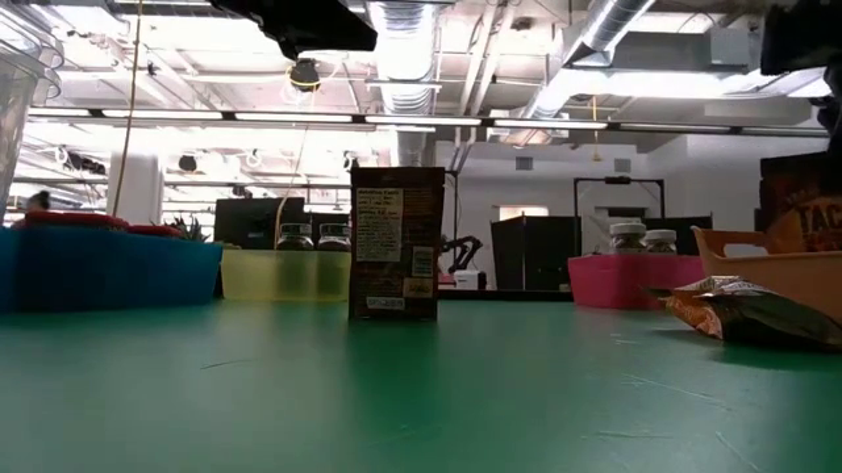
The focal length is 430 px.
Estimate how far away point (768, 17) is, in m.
0.309
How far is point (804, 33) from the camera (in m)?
0.303
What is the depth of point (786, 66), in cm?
34.1
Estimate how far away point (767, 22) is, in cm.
30.9
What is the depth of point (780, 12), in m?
0.298
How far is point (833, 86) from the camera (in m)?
0.283
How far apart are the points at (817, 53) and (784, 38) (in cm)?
3.3
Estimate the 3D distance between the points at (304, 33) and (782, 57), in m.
0.387
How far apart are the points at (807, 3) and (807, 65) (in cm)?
6.6
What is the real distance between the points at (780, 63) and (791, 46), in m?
0.028
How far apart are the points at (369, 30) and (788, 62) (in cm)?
34.5
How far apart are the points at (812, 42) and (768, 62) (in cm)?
3.3
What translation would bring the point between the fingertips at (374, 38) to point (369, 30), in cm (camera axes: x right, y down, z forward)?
-0.3, -0.1, -1.3
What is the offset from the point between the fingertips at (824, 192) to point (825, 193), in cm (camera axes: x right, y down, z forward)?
1.4, 0.0, 1.4
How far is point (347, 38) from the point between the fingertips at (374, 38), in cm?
2.8
